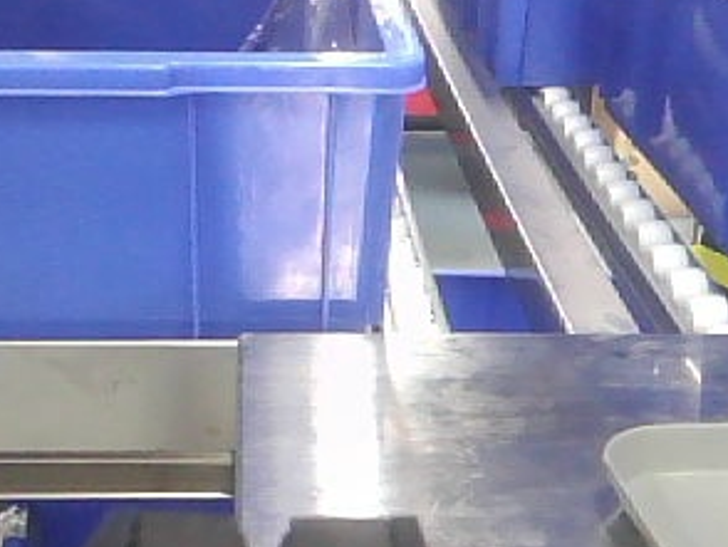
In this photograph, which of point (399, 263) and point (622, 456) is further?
point (399, 263)

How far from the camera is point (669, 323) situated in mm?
733

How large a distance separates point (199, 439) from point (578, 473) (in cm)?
22.0

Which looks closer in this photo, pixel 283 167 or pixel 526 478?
pixel 526 478

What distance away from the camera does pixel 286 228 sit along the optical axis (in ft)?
1.959

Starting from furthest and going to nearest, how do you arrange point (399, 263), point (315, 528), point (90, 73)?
point (399, 263)
point (90, 73)
point (315, 528)

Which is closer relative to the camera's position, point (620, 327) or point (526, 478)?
point (526, 478)

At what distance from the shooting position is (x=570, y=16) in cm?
105.0

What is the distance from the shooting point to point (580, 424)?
505mm

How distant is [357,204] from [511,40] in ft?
1.683

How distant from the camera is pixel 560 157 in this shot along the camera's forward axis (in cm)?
98.9

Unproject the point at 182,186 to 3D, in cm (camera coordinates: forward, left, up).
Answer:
(57.9, 8.6, 4.1)

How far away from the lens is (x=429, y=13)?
1.204 metres

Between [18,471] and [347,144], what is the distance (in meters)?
0.236

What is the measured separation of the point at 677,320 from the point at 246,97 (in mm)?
308

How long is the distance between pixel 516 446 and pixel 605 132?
23.07 inches

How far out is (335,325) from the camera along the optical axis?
0.625m

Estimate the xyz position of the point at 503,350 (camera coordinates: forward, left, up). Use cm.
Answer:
(57.5, -6.4, -3.6)

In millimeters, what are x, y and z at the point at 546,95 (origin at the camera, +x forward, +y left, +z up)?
(1073, -153, 151)

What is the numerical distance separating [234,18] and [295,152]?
44.9cm

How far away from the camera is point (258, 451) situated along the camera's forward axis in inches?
18.68

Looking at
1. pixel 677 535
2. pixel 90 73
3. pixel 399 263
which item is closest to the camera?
pixel 677 535

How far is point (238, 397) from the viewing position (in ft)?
1.710
